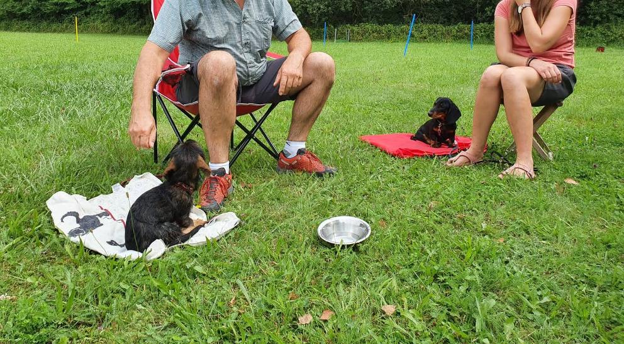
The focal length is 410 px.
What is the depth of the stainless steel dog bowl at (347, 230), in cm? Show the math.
Endpoints: (317, 230), (371, 230)
Actual size ≈ 28.6 cm
Apparent size = 371 − 317 = 54 px
Depth = focal length × actual size ÷ apparent size = 410 × 28.6 ÷ 54 = 217.1 cm
